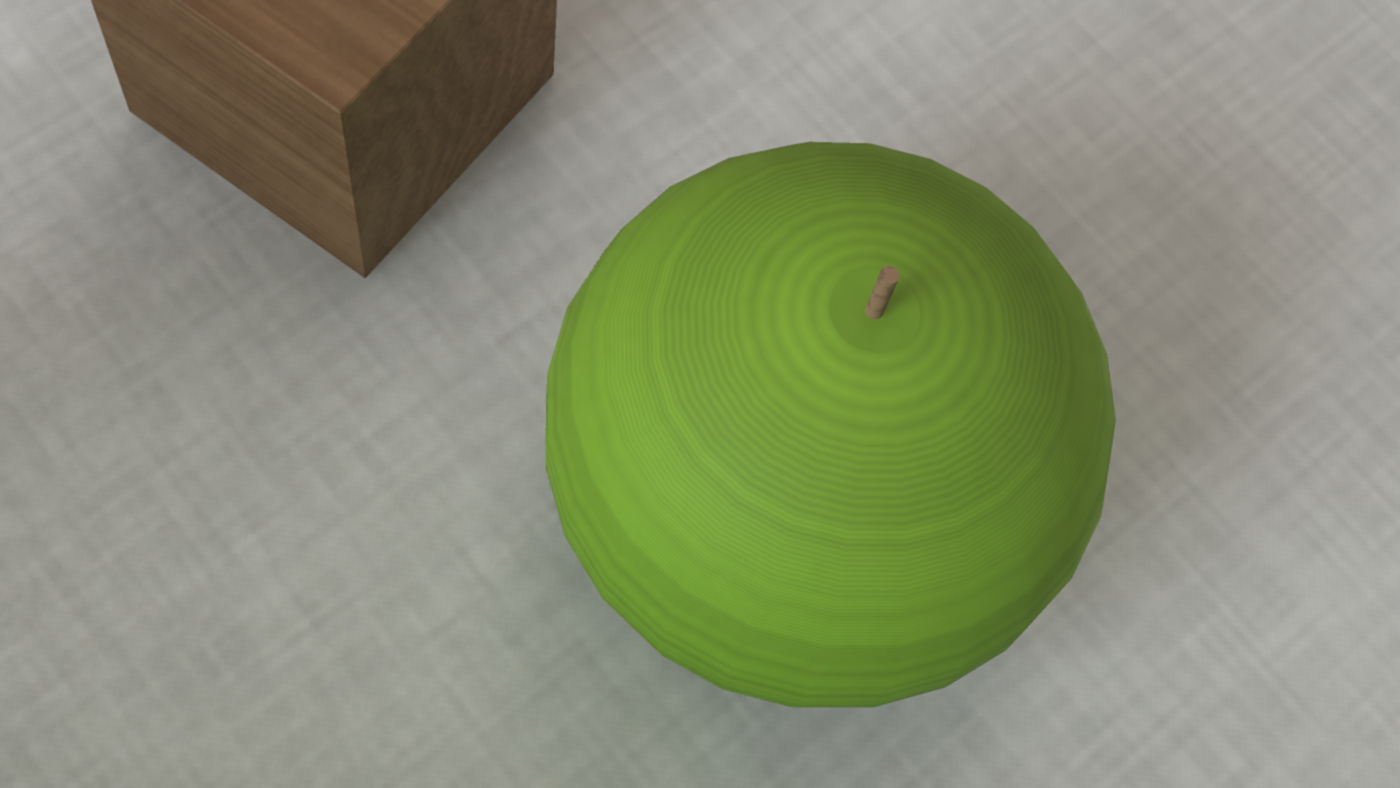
<question>Which of point <684, 684> or point <816, 670> is the shorter distance from the camera?</question>
<answer>Point <816, 670></answer>
<question>Which is closer to where the photo was taken from, point <572, 315> or point <178, 177>?</question>
<answer>Point <572, 315></answer>
<question>Would point <860, 305> be farther from the viewpoint than point <1343, 556>?</question>
<answer>No</answer>
<question>distance from camera to point <618, 281>?</question>
<answer>Approximately 25.2 centimeters</answer>
<question>Point <572, 315> to point <178, 177>, how far?</question>
<answer>Approximately 9.9 centimeters</answer>
